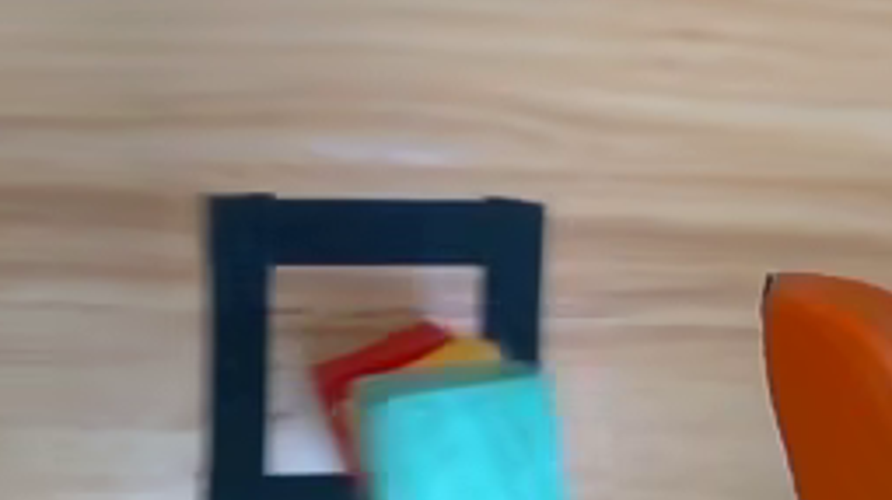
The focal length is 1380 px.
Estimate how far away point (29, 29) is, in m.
0.404
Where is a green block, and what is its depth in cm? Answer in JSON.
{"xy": [459, 442], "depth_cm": 32.4}
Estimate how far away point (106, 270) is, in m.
0.407
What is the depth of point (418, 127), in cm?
41.1
